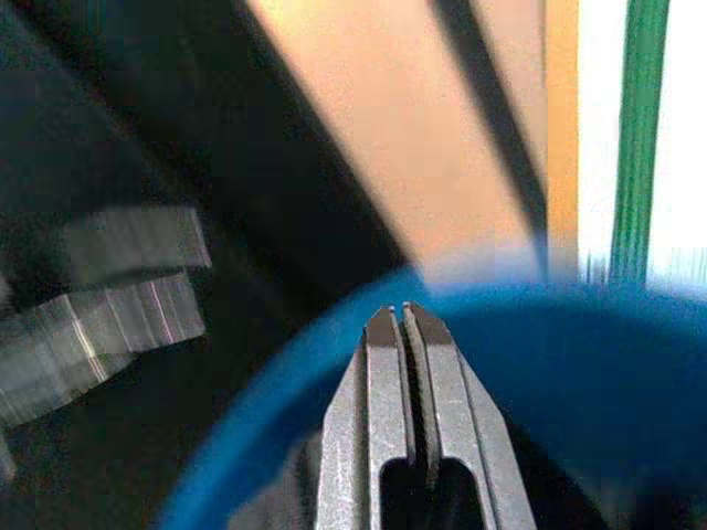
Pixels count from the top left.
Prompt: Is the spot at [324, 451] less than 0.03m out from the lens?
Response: no

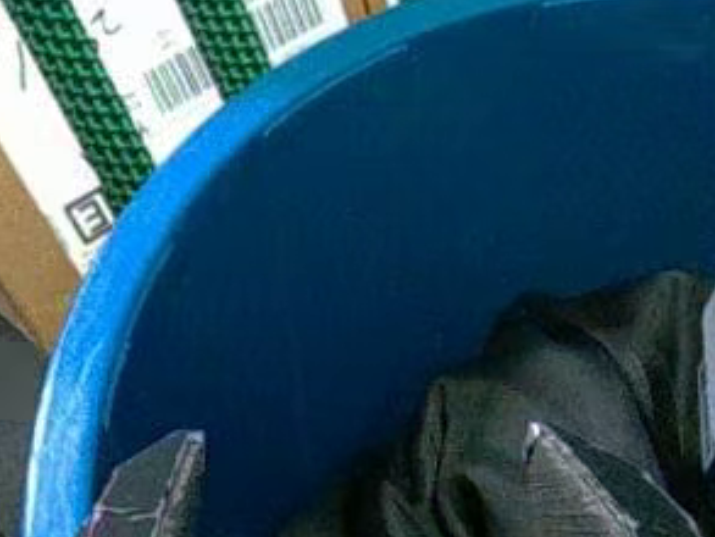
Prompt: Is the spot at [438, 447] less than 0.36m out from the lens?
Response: yes

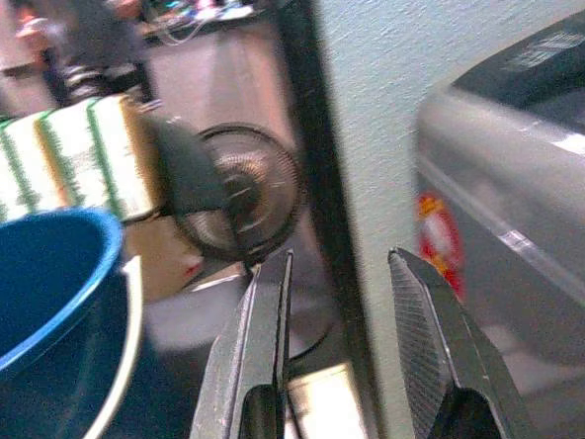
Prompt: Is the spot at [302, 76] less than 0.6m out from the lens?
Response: yes

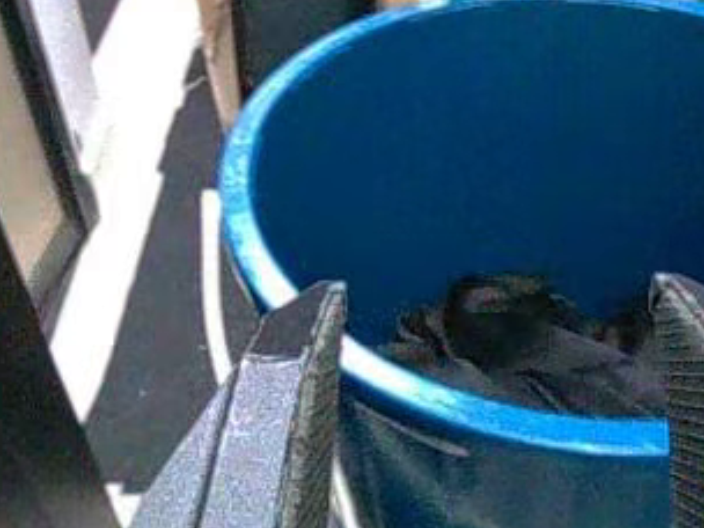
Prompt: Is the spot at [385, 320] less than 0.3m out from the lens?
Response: no

